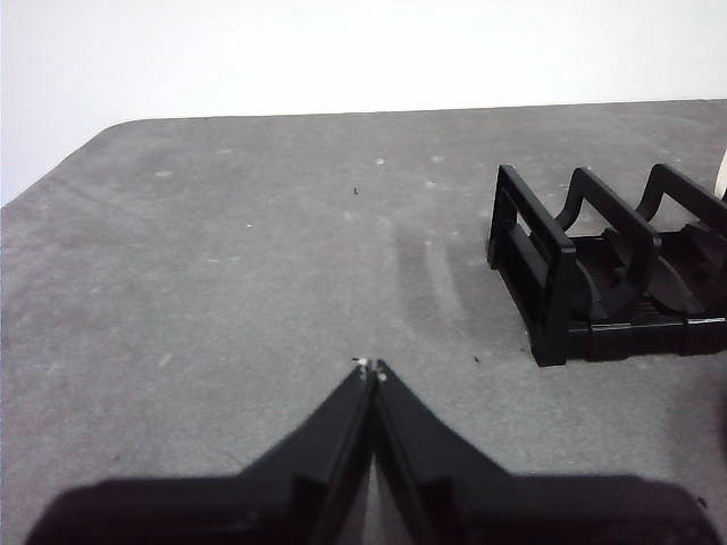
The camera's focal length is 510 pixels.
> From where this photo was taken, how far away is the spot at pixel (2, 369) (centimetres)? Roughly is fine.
31 centimetres
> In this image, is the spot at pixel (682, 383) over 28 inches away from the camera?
no
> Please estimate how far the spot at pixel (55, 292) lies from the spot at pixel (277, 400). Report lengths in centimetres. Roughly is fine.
21 centimetres
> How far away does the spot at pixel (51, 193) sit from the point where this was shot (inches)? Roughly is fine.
20 inches
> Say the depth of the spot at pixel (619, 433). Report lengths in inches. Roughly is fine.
10 inches
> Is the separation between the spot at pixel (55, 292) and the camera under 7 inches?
no
